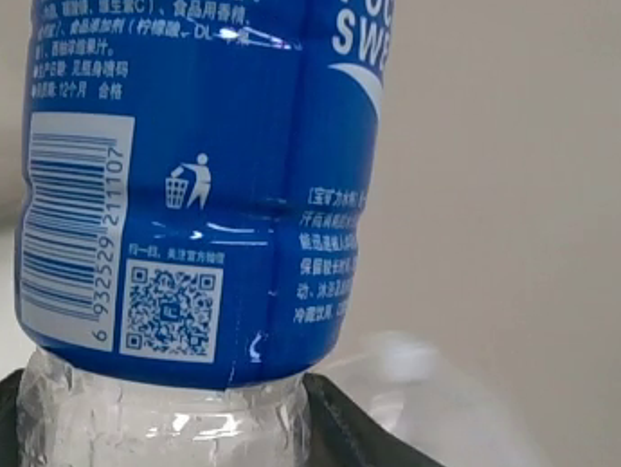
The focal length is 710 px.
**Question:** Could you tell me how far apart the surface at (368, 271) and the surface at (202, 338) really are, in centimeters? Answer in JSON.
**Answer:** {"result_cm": 61.1}

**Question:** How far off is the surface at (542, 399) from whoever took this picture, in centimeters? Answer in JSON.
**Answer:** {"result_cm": 68.0}

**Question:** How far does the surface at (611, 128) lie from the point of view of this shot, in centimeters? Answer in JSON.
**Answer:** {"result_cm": 60.5}

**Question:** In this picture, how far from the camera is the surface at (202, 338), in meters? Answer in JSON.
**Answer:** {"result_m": 0.102}

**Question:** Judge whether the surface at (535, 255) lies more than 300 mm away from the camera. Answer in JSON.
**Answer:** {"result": true}

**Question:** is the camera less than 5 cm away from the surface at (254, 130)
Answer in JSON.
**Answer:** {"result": false}

